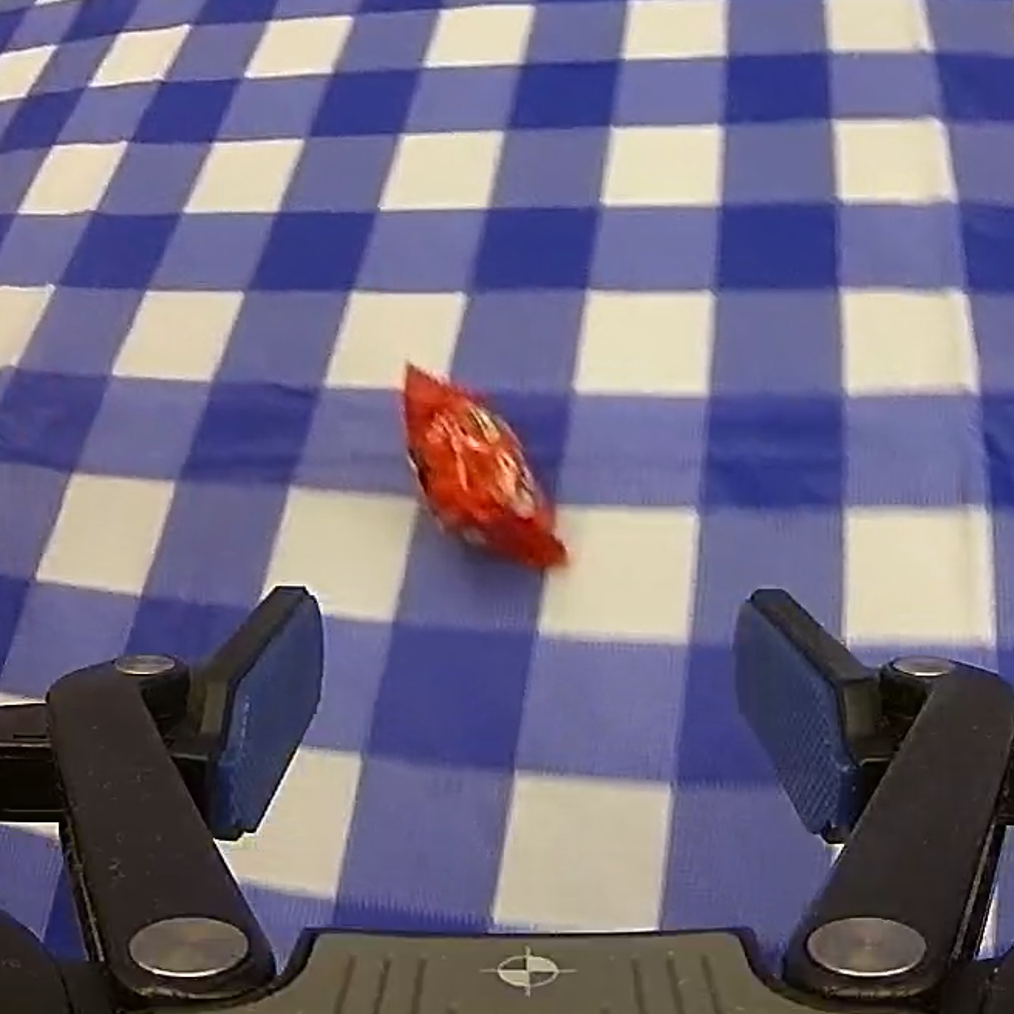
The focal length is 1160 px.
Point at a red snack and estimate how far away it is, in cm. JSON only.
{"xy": [481, 492], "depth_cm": 21.1}
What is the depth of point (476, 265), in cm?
27.0
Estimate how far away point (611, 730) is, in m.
0.197
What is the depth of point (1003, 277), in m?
0.242
